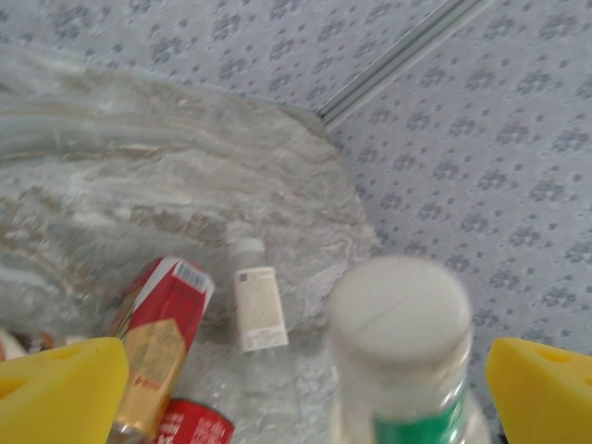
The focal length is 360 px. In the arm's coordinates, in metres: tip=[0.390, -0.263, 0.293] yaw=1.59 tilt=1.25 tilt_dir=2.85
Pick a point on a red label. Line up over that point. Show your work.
Red label: at (190, 423)
Where the gripper would land: below the picture
Error right in the picture ≈ 0.082 m
Error up in the picture ≈ 0.021 m
Picture right, in the arm's axes = (cos(yaw), sin(yaw)) = (cos(1.59), sin(1.59)) = (-0.019, 1.000)
Picture up, in the arm's axes = (-sin(yaw), cos(yaw)) = (-1.000, -0.019)
Move = error right × picture right + error up × picture up = 0.082 × (-0.019, 1.000) + 0.021 × (-1.000, -0.019) = (-0.023, 0.082) m
Target = tip + move = (0.390, -0.263) + (-0.023, 0.082) = (0.367, -0.181) m
Length of the move = √((-0.023)² + 0.082²) = 0.085 m
Already lined up (within 0.02 m)? 0.085 ≥ 0.02, so no
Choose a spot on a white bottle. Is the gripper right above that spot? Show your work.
White bottle: at (270, 404)
Where the gripper would land: below the picture
Error right in the picture ≈ 0.205 m
Error up in the picture ≈ 0.062 m
Picture right, in the arm's axes = (cos(yaw), sin(yaw)) = (cos(1.59), sin(1.59)) = (-0.019, 1.000)
Picture up, in the arm's axes = (-sin(yaw), cos(yaw)) = (-1.000, -0.019)
Move = error right × picture right + error up × picture up = 0.205 × (-0.019, 1.000) + 0.062 × (-1.000, -0.019) = (-0.066, 0.204) m
Target = tip + move = (0.390, -0.263) + (-0.066, 0.204) = (0.324, -0.059) m
Length of the move = √((-0.066)² + 0.204²) = 0.214 m
Lined up (within 0.02 m)? 0.214 ≥ 0.02, so no
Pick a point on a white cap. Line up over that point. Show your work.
White cap: at (245, 244)
Where the gripper would land: below the picture
Error right in the picture ≈ 0.112 m
Error up in the picture ≈ 0.204 m
Picture right, in the arm's axes = (cos(yaw), sin(yaw)) = (cos(1.59), sin(1.59)) = (-0.019, 1.000)
Picture up, in the arm's axes = (-sin(yaw), cos(yaw)) = (-1.000, -0.019)
Move = error right × picture right + error up × picture up = 0.112 × (-0.019, 1.000) + 0.204 × (-1.000, -0.019) = (-0.206, 0.108) m
Target = tip + move = (0.390, -0.263) + (-0.206, 0.108) = (0.184, -0.155) m
Length of the move = √((-0.206)² + 0.108²) = 0.233 m
Already lined up (within 0.02 m)? 0.233 ≥ 0.02, so no
